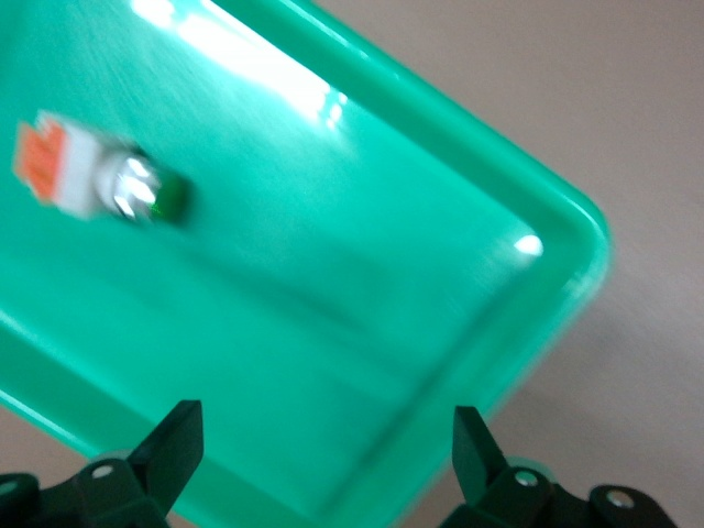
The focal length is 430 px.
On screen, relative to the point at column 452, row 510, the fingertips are higher.
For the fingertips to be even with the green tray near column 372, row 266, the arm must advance 6.0 centimeters.
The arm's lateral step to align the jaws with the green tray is 1.9 centimeters right.
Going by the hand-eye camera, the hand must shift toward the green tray up.
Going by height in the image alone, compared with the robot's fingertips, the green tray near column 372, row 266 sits higher.
